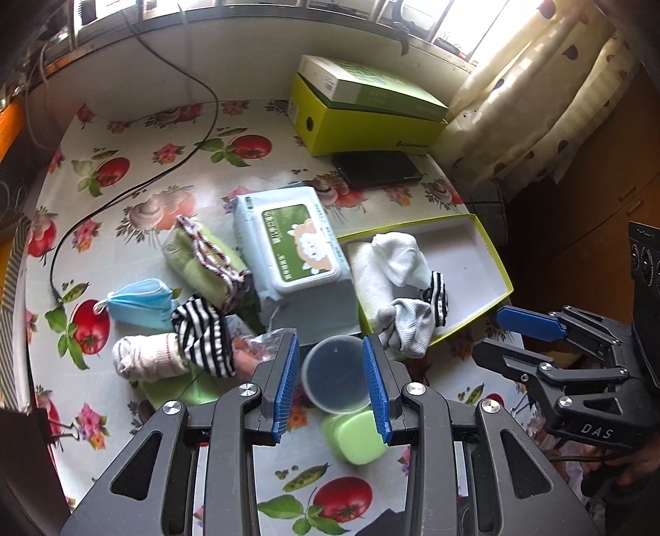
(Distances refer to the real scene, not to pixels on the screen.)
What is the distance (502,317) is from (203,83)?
0.56m

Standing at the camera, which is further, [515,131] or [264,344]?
[515,131]

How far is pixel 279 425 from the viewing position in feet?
0.23

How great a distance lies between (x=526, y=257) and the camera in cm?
81.6

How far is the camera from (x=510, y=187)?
73.6 cm

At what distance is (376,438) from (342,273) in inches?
6.18

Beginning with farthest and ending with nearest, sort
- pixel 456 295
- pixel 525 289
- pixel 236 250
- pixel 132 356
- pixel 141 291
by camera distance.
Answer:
pixel 525 289 → pixel 456 295 → pixel 236 250 → pixel 141 291 → pixel 132 356

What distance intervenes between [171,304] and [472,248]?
454mm

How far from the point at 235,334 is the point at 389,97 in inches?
15.03

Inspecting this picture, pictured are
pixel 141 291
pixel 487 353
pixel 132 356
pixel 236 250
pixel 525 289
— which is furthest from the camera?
pixel 525 289

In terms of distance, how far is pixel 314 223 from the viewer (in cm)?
25.0

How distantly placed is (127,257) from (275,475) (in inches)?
11.93

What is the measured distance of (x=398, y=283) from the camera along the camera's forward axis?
284mm

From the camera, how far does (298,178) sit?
0.36 metres

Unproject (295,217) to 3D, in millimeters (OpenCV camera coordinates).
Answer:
(-33, -59, 247)

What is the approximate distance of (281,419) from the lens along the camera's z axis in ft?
0.24

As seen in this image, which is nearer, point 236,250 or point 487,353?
point 487,353

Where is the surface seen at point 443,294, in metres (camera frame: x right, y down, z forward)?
(0.141, 0.021, 0.287)

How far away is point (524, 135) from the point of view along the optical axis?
381 millimetres

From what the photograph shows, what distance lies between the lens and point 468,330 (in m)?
0.33

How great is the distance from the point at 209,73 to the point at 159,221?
29.9 centimetres

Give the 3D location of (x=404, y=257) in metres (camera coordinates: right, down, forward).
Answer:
(0.088, -0.022, 0.284)

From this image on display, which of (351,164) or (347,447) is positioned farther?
(351,164)
